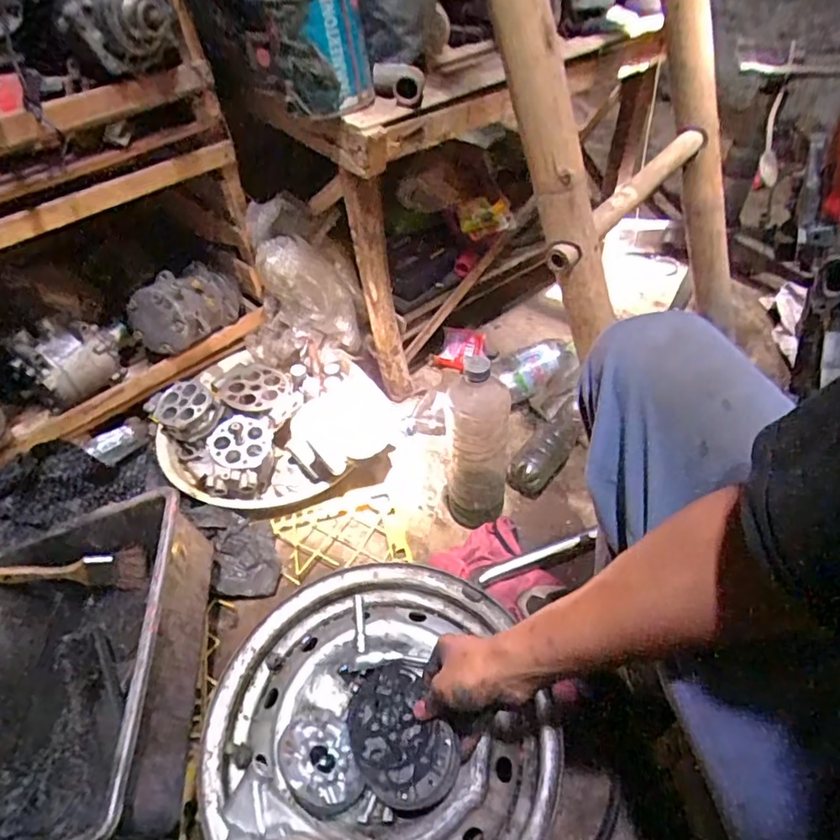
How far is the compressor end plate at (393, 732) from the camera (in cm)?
55.9
